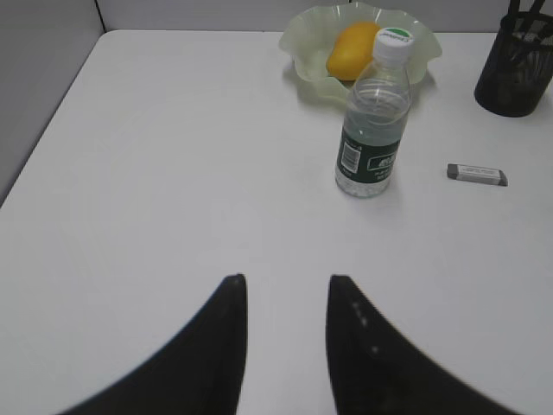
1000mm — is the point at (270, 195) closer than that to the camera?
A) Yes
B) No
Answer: A
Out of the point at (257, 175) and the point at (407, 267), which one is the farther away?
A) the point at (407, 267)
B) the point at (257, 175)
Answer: B
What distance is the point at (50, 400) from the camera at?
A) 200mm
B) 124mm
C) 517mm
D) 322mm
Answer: D
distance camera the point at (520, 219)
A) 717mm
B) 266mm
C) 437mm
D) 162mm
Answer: C
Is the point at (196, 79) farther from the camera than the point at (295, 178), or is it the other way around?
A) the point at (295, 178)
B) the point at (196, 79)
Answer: B
